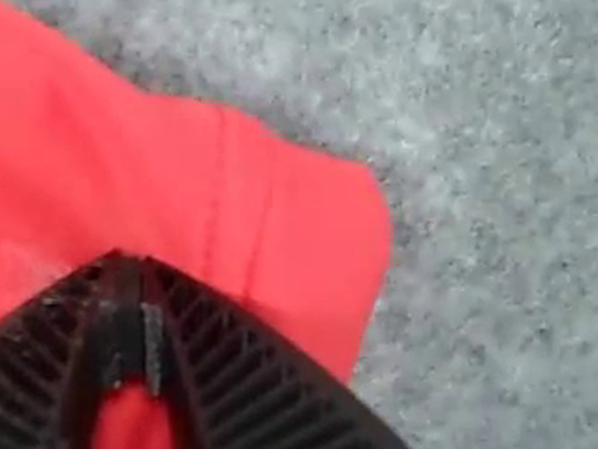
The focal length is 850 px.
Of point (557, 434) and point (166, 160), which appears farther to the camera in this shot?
point (557, 434)

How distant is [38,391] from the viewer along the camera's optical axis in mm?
100

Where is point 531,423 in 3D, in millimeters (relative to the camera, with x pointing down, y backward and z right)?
(33, -152, 39)

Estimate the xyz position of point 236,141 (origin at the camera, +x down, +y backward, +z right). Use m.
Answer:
(-0.012, -0.125, -0.009)

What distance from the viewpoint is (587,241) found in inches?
5.86

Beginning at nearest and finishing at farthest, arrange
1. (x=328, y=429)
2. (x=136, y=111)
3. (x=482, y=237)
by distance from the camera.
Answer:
(x=328, y=429), (x=136, y=111), (x=482, y=237)

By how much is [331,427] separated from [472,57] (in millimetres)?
67

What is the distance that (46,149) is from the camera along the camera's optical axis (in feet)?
0.386

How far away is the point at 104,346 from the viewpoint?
118 mm

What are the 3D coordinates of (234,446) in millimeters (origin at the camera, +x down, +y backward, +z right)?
(24, -94, -7)

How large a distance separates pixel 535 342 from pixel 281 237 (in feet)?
0.163

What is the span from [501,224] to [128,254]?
0.061 metres

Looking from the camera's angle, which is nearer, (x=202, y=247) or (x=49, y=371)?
(x=49, y=371)

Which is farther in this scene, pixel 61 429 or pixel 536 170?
pixel 536 170

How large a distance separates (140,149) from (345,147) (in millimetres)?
32

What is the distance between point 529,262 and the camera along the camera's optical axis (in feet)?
0.480

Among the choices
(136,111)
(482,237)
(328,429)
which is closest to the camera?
(328,429)

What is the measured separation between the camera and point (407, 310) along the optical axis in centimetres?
14.1

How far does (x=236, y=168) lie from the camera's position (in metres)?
0.125

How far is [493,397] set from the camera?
14.9 centimetres

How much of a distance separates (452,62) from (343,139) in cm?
2.1

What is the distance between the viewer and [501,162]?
0.141 metres

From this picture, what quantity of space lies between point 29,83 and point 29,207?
1.8 centimetres
